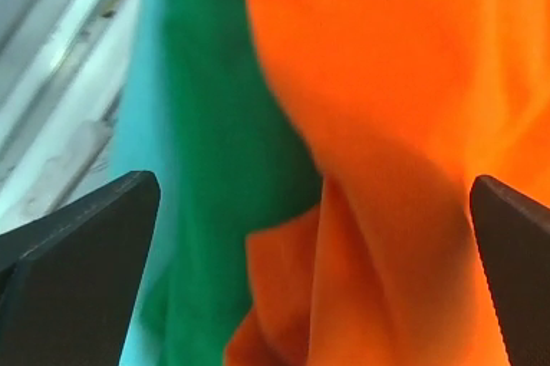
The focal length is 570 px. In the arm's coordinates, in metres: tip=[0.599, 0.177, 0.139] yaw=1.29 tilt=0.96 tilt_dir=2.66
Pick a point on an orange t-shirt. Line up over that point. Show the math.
Orange t-shirt: pixel (461, 27)
Spot straight below the gripper: (280, 179)
Offset right in the picture ~ 0.035 m
Offset up in the picture ~ 0.040 m
Picture right, in the arm's axes = (cos(yaw), sin(yaw)) = (cos(1.29), sin(1.29)) = (0.277, 0.961)
Picture up, in the arm's axes = (-sin(yaw), cos(yaw)) = (-0.961, 0.277)
Move = offset right * picture right + offset up * picture up = 0.035 * (0.277, 0.961) + 0.040 * (-0.961, 0.277) = (-0.029, 0.045) m
Goal = tip + move = (0.599, 0.177) + (-0.029, 0.045) = (0.570, 0.222) m
Distance to move = sqrt((-0.029)**2 + 0.045**2) = 0.054 m
Already lined up (within 0.02 m)? 0.054 >= 0.02, so no
